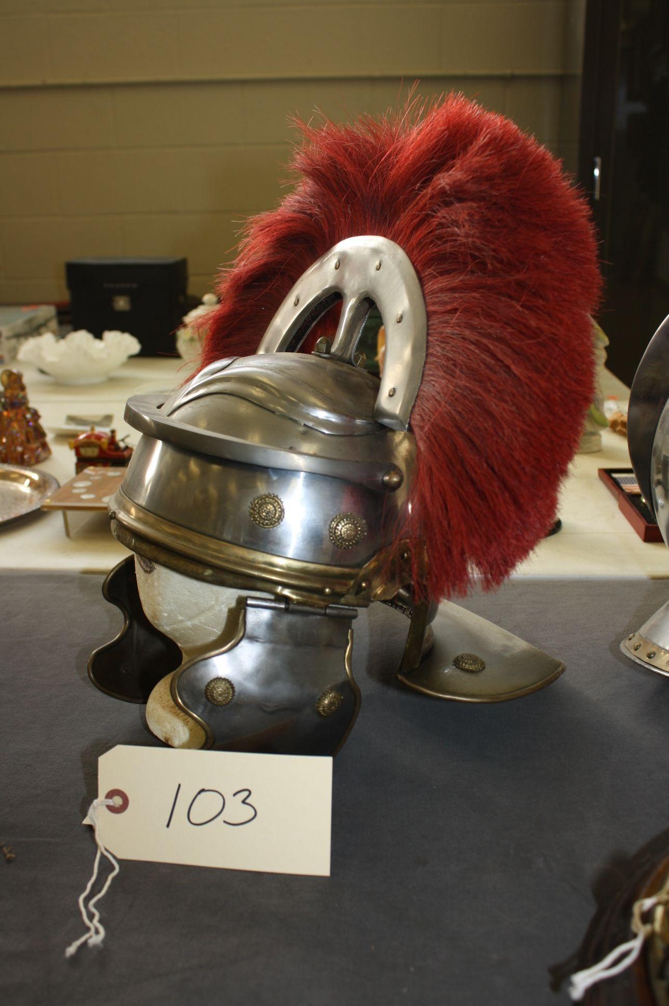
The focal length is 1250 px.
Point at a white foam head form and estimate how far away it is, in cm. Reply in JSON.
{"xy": [185, 630], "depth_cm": 72.4}
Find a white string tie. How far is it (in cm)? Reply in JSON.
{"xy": [94, 918], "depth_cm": 64.2}
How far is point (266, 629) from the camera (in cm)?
68.1
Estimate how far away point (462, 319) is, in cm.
69.3
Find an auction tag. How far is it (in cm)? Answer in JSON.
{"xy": [218, 809], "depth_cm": 67.3}
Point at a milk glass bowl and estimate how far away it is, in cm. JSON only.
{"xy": [79, 355], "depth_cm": 165.1}
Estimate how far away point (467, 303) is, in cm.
69.2
